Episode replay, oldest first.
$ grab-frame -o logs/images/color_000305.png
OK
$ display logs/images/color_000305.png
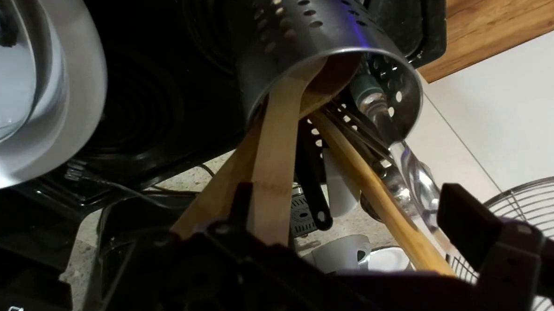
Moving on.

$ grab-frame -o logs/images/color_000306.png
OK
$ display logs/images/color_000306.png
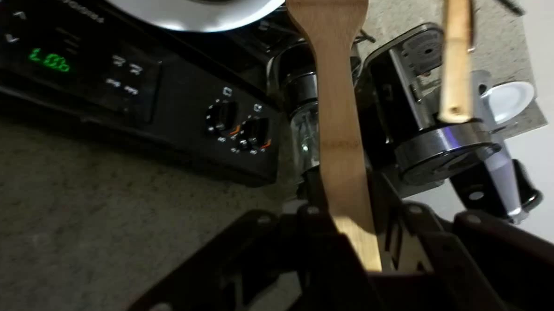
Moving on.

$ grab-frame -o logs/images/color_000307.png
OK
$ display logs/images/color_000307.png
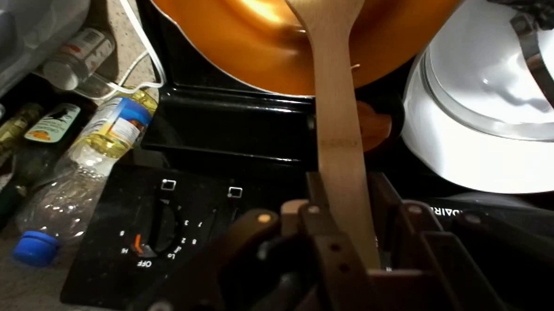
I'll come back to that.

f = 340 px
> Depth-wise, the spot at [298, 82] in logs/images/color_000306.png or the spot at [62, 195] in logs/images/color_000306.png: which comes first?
the spot at [62, 195] in logs/images/color_000306.png
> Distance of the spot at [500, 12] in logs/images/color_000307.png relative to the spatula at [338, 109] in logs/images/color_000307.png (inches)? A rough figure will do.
12 inches
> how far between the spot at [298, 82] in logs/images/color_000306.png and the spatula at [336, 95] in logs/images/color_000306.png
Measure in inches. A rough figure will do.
22 inches
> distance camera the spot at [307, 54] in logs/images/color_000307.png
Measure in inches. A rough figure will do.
13 inches
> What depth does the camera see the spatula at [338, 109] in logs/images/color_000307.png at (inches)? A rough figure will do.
7 inches
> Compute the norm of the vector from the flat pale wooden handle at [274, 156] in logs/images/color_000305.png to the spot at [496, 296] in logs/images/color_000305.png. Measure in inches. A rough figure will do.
5 inches
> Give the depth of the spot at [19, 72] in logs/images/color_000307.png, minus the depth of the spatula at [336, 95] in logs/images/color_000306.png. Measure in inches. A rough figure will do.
7 inches
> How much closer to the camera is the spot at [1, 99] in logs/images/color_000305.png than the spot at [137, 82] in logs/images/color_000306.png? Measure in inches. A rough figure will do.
5 inches
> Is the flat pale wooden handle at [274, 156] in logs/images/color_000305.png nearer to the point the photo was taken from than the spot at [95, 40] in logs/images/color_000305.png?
yes
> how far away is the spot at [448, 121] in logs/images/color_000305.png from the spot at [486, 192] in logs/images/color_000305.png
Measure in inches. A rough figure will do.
14 inches
